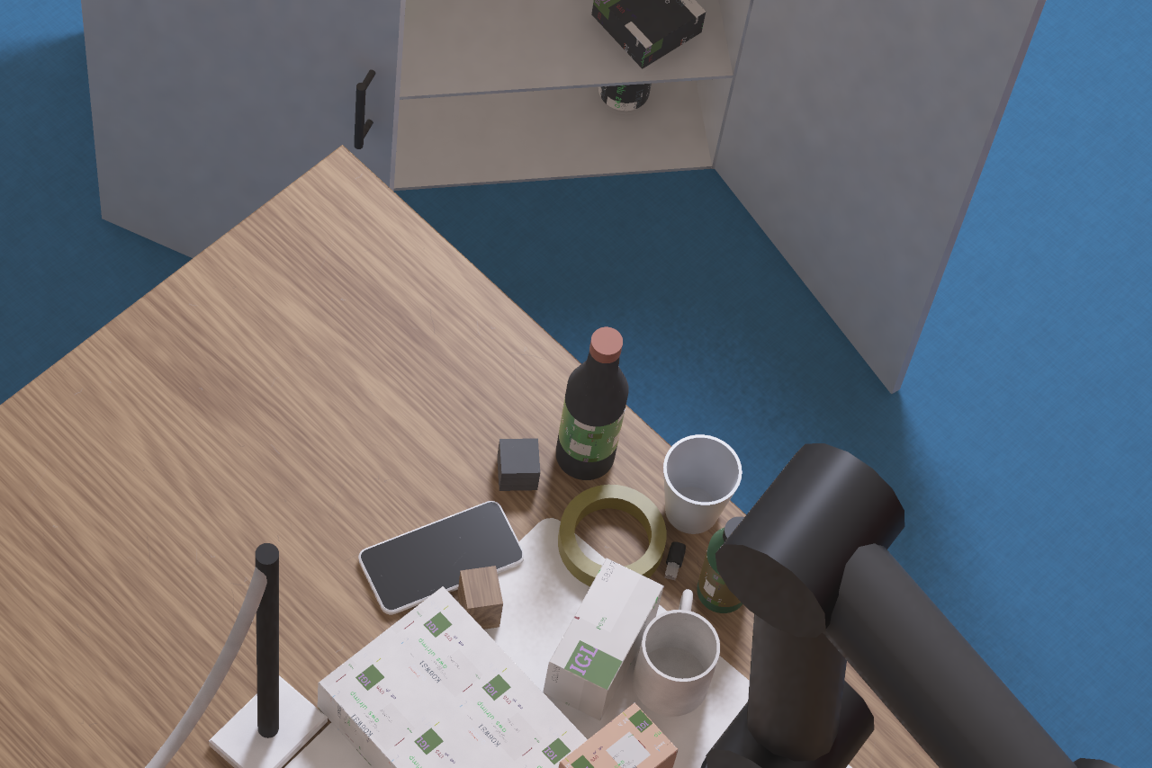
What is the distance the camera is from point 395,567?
295.6 cm

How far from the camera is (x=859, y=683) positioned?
295.2cm

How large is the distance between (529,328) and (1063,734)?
3.410ft

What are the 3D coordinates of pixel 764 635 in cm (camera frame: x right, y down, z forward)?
(15.7, 20.9, 251.6)

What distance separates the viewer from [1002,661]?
149.43 inches

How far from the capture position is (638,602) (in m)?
2.887

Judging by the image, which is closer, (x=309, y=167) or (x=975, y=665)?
(x=975, y=665)

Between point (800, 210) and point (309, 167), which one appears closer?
point (309, 167)

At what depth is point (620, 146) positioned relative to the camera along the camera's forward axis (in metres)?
4.110

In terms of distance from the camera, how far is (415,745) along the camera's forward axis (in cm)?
281.4

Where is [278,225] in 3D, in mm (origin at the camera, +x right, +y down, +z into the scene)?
(-309, -165, 3145)

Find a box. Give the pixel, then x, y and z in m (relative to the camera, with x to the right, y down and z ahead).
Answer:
(602, 639), at (0.025, 0.242, 2.865)

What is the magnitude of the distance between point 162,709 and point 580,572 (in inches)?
16.73

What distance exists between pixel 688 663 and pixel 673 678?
99 mm

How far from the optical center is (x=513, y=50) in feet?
12.816

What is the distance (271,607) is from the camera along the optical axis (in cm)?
259.8

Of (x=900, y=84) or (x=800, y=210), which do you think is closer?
(x=900, y=84)
